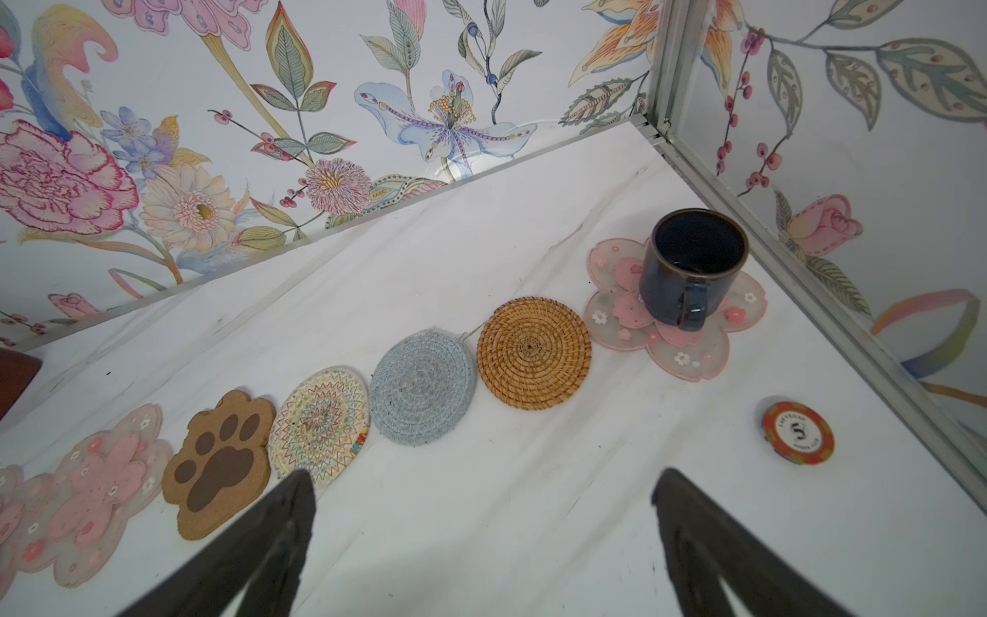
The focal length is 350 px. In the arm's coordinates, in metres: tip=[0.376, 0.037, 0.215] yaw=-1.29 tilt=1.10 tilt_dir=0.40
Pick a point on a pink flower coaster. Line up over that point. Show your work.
Pink flower coaster: pixel (679, 342)
Where the gripper would land: (541, 528)
Gap right in the image: about 0.133 m
Gap up in the image: about 0.125 m
Image right, in the arm's axes = (cos(yaw), sin(yaw)) = (cos(-1.29), sin(-1.29)) = (0.277, -0.961)
Image up, in the arm's axes = (-sin(yaw), cos(yaw)) = (0.961, 0.277)
Move = gap right * image right + gap up * image up = 0.133 * (0.277, -0.961) + 0.125 * (0.961, 0.277) = (0.157, -0.093) m
Goal = tip + move = (0.376, 0.037) + (0.157, -0.093) = (0.533, -0.056) m
Distance to move = sqrt(0.157^2 + (-0.093)^2) = 0.182 m
Lined up before the move (within 0.02 m)? 0.182 >= 0.02, so no
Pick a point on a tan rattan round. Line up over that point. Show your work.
Tan rattan round: pixel (533, 352)
Where the gripper would land: (541, 528)
Gap right in the image: about 0.007 m (measured in the arm's xy plane; from this camera angle, the point appears left of the landing spot)
Gap up in the image: about 0.130 m
Image right, in the arm's axes = (cos(yaw), sin(yaw)) = (cos(-1.29), sin(-1.29)) = (0.277, -0.961)
Image up, in the arm's axes = (-sin(yaw), cos(yaw)) = (0.961, 0.277)
Move = gap right * image right + gap up * image up = 0.007 * (0.277, -0.961) + 0.130 * (0.961, 0.277) = (0.127, 0.029) m
Goal = tip + move = (0.376, 0.037) + (0.127, 0.029) = (0.503, 0.066) m
Distance to move = sqrt(0.127^2 + 0.029^2) = 0.130 m
Lined up before the move (within 0.02 m)? 0.130 >= 0.02, so no
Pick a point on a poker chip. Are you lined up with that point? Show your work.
Poker chip: pixel (797, 432)
Where the gripper would land: (541, 528)
Gap right in the image: about 0.186 m
Gap up in the image: about 0.049 m
Image right, in the arm's axes = (cos(yaw), sin(yaw)) = (cos(-1.29), sin(-1.29)) = (0.277, -0.961)
Image up, in the arm's axes = (-sin(yaw), cos(yaw)) = (0.961, 0.277)
Move = gap right * image right + gap up * image up = 0.186 * (0.277, -0.961) + 0.049 * (0.961, 0.277) = (0.099, -0.165) m
Goal = tip + move = (0.376, 0.037) + (0.099, -0.165) = (0.475, -0.128) m
Distance to move = sqrt(0.099^2 + (-0.165)^2) = 0.192 m
Lined up (within 0.02 m)? 0.192 >= 0.02, so no
